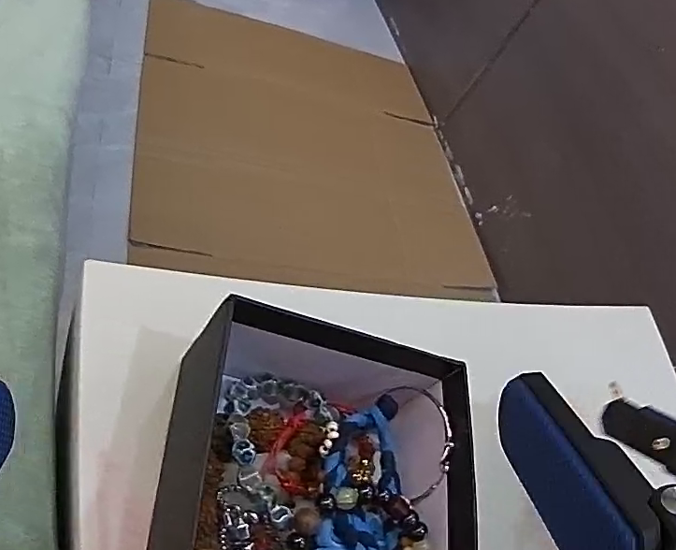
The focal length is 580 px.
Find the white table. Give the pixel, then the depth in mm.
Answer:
[559,336], 373 mm

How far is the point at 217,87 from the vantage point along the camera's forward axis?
103.9cm

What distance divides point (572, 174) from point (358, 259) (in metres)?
0.411

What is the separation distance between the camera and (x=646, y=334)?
42.8cm

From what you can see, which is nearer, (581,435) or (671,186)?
(581,435)

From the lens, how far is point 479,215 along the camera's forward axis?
1.160 meters

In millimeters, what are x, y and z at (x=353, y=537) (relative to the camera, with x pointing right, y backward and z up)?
(8, -190, -93)

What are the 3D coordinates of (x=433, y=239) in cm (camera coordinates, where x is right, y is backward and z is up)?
(18.2, -108.6, 6.4)

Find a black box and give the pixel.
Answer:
(199, 373)

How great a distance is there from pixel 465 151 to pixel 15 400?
1143mm

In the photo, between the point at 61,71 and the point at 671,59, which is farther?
the point at 671,59

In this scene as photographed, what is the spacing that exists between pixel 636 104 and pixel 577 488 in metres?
0.929

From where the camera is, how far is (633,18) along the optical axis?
827 millimetres

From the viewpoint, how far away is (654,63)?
79.6cm

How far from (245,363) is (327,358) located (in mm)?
33

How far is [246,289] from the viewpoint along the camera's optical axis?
274 millimetres

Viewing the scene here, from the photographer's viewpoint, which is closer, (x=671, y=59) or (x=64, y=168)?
(x=64, y=168)

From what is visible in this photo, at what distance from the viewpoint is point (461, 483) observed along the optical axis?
0.206 meters

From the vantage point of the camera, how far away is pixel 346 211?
101.5 cm
